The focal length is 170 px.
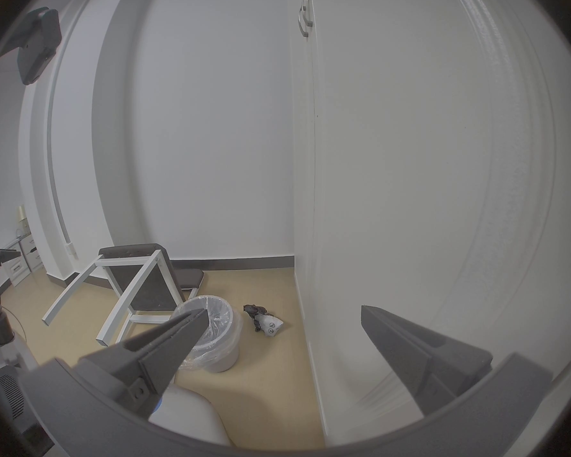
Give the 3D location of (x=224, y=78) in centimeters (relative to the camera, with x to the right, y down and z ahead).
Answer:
(-32.9, -81.1, 67.0)

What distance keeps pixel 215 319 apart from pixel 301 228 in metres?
0.474

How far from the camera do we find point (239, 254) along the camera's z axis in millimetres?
1061

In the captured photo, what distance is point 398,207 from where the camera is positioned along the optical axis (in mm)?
140

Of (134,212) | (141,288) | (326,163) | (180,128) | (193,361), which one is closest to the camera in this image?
(326,163)

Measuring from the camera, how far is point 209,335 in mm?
501

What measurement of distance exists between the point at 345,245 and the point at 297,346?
0.581 metres

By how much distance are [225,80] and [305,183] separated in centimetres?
77.9

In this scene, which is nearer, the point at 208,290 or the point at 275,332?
the point at 275,332

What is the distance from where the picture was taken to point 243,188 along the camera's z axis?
35.71 inches

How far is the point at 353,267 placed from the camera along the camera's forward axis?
23.7cm

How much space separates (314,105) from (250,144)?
1.846ft

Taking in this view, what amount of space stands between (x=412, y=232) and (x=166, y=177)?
3.730 feet

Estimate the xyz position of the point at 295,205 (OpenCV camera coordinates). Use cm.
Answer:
(4.4, -10.2, 72.9)

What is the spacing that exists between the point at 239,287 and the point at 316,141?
86.9 cm

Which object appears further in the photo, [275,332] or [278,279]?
[278,279]

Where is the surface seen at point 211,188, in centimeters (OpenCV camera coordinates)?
(-42.4, -22.9, 89.2)

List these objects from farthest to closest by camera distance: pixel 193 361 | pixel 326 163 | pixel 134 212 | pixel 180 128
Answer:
pixel 134 212
pixel 180 128
pixel 193 361
pixel 326 163

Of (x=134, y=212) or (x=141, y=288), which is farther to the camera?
(x=134, y=212)

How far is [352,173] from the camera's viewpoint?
225mm

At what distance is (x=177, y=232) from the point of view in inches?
38.17

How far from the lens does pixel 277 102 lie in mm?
748

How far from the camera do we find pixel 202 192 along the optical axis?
2.931ft
